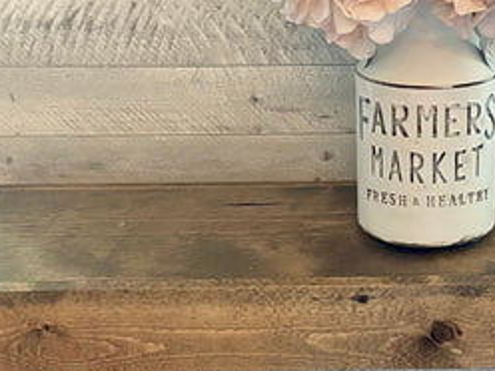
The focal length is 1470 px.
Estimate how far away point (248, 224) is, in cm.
131.2
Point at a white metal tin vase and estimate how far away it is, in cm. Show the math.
Pixel: (428, 138)
Edges: (422, 2), (426, 246)
Apparent span = √((426 - 422)² + (246 - 2)²) = 244 px
Actual span ≈ 20.2 cm
Distance from the camera = focal length × actual span / apparent span = 1470 × 20.2 / 244 = 121.7 cm
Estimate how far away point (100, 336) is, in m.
1.197
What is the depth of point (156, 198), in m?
1.376
